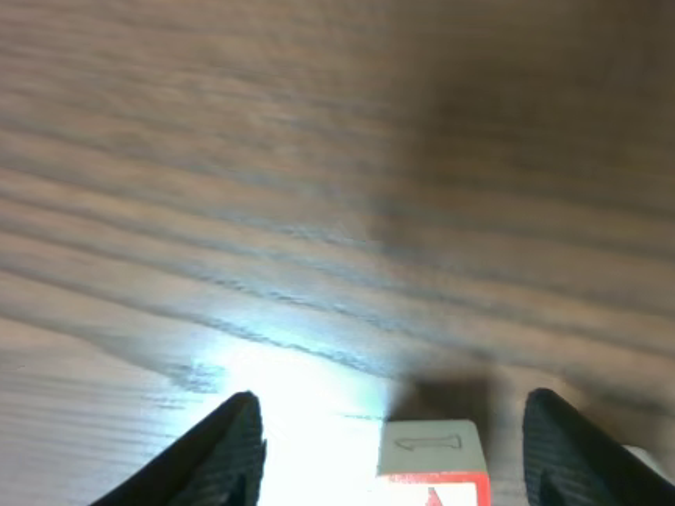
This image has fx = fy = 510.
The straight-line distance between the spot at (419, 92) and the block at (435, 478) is 107 mm.
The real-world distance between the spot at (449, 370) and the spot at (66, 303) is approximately 125 mm.
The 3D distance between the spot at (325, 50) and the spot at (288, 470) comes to 133 mm.
